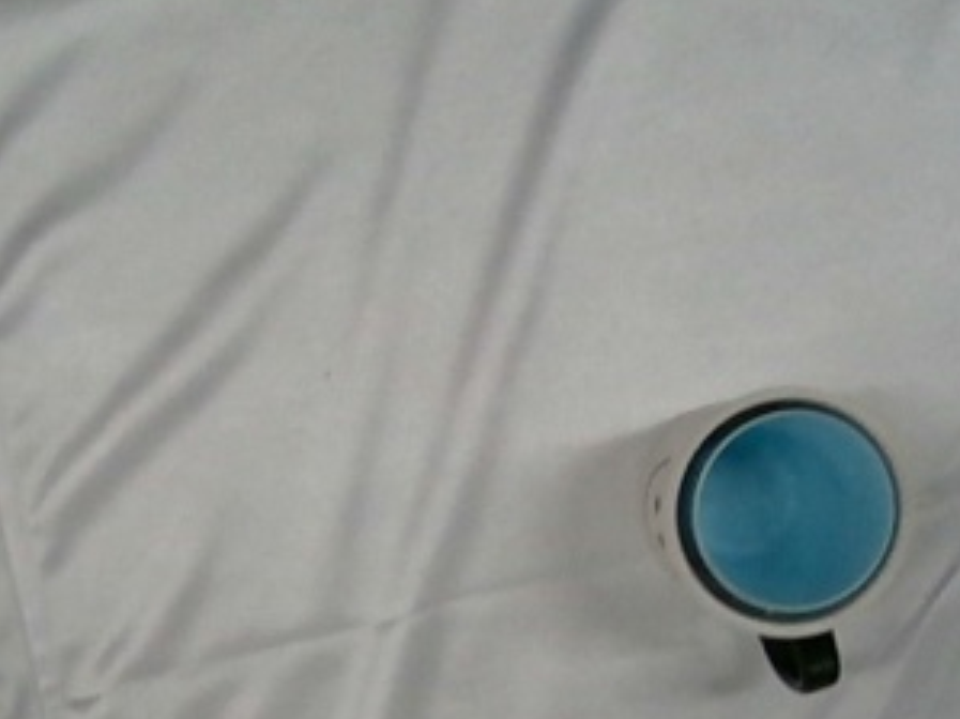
<question>Which direction of camera yaw, left or right, would bring the blue cup closer to the middle of the image?</question>
<answer>right</answer>
<question>If the blue cup were nudged away from the picture's centre line, which way would it travel, right or left?</question>
<answer>right</answer>
